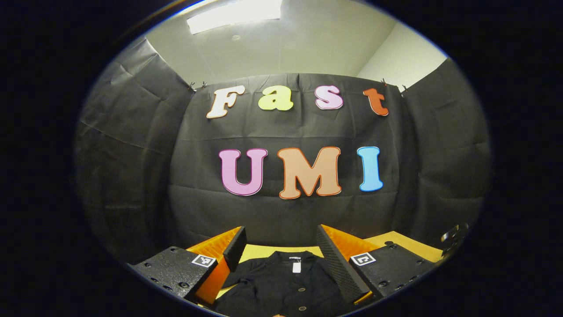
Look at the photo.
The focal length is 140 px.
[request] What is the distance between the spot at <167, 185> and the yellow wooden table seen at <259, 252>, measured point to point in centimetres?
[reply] It's about 79.6 cm.
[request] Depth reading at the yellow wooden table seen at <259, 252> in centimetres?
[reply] Approximately 55.4 cm.
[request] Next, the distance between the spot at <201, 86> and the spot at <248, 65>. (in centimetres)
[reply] approx 127.5 cm
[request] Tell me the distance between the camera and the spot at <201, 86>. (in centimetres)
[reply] 99.4 cm or so.
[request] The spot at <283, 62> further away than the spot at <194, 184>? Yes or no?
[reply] Yes
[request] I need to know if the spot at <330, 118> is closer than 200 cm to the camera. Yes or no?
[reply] Yes
